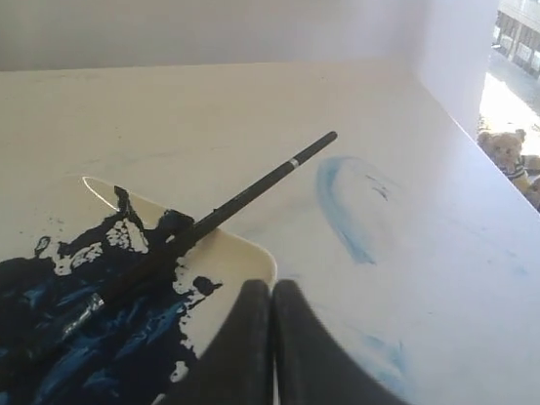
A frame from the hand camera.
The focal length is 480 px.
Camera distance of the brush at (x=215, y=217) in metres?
0.364
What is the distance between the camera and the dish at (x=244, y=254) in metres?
0.342
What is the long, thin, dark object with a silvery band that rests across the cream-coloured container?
It looks like a paintbrush with a dark handle.
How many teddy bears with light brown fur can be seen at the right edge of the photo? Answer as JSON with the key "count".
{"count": 1}
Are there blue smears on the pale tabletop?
Yes, there are blue smears on the tabletop.
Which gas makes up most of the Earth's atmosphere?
Nitrogen makes up most of the Earth's atmosphere.
